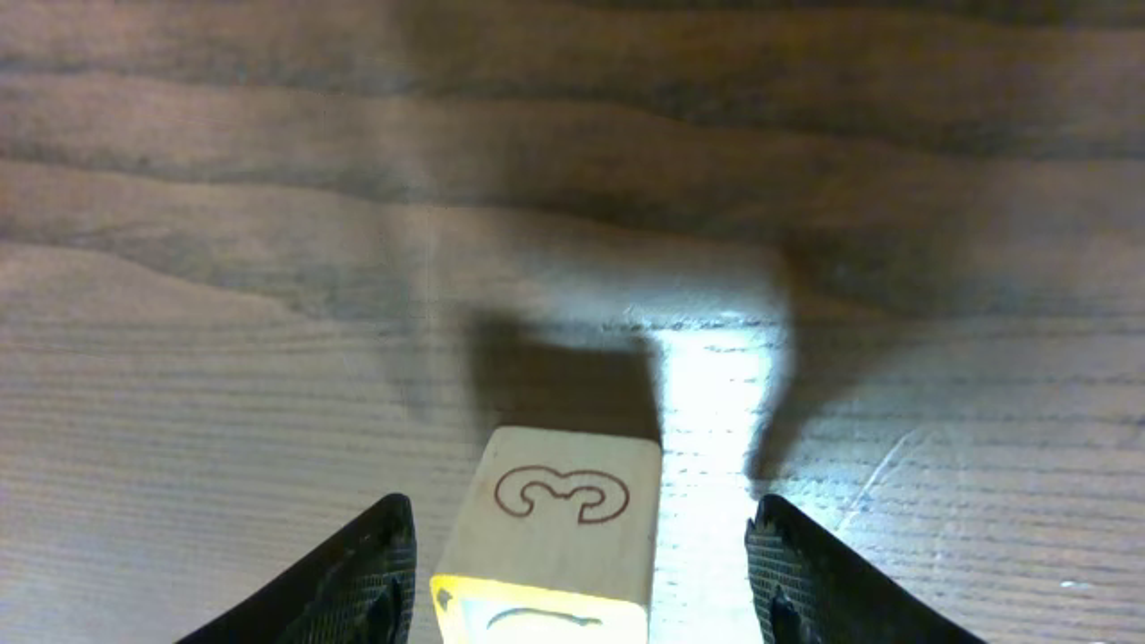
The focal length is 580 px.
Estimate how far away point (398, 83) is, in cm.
7.4
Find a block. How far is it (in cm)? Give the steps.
Position in the image: (542, 580)
Edges: (453, 532), (653, 549)
Span in pixels = √((653 - 453)² + (549 - 532)²) = 201 px
Actual span ≈ 2.9 cm
Distance = focal length · actual span / span in pixels = 580 · 2.9 / 201 = 8.4 cm
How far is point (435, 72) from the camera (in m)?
0.073
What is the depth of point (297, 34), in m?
0.073
